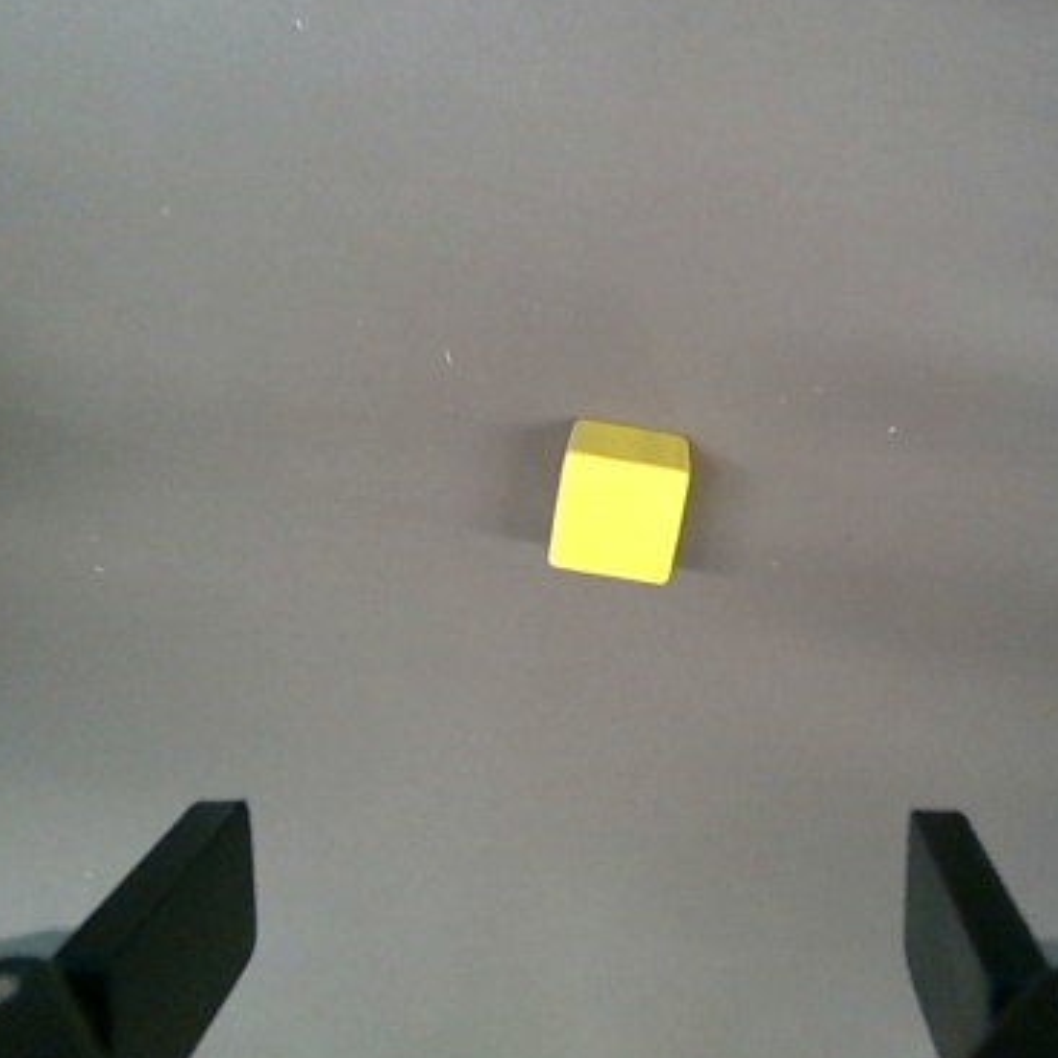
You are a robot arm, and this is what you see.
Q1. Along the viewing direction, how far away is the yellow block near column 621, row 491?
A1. Maybe 0.441 m.

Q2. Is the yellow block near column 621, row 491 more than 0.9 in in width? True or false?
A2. True.

